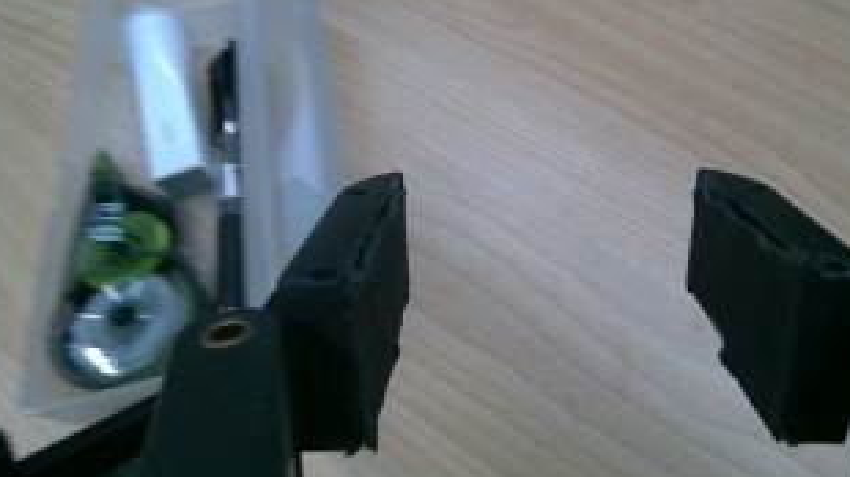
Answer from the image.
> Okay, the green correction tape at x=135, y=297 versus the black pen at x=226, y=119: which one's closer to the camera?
The green correction tape.
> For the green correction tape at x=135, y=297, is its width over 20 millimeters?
Yes.
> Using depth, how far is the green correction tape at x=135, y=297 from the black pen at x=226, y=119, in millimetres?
84 millimeters.
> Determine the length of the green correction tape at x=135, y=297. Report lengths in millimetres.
66 millimeters.
